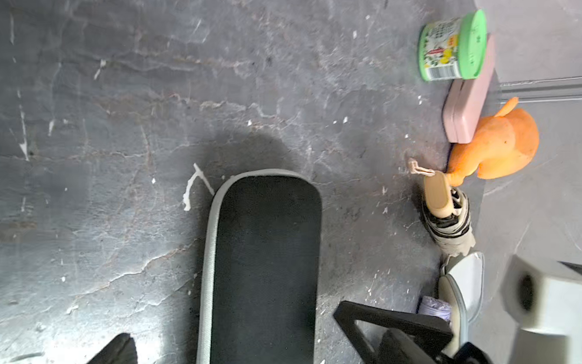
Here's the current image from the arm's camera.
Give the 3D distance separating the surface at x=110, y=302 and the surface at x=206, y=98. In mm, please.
111
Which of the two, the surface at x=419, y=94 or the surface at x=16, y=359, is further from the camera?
surface at x=419, y=94
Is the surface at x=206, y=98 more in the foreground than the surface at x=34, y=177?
No.
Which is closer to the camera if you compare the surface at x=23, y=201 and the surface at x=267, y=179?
surface at x=23, y=201
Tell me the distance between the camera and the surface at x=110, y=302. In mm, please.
132
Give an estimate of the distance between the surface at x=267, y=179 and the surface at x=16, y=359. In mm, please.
132
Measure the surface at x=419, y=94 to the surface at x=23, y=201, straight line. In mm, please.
404
